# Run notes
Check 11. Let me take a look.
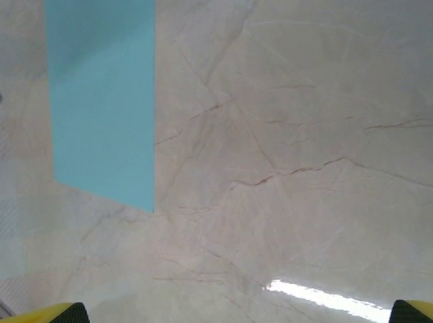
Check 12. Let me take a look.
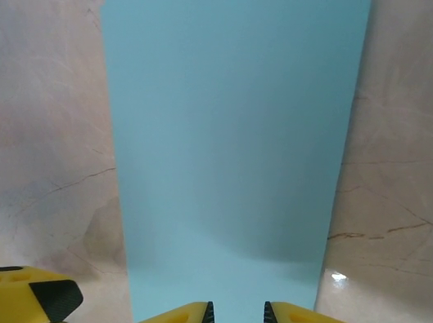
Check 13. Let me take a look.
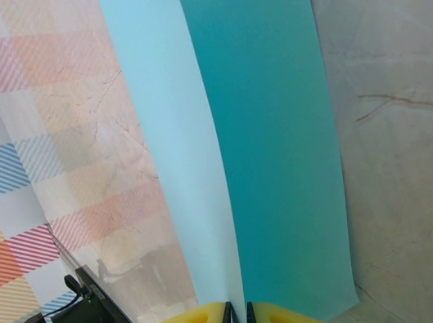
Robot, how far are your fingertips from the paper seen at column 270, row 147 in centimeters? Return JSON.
{"value_cm": 5.1}
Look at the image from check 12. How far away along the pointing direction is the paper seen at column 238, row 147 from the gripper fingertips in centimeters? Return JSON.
{"value_cm": 3.4}
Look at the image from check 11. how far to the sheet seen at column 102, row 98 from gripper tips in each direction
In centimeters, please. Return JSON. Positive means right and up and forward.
{"right_cm": -11.4, "up_cm": 2.8, "forward_cm": 21.4}
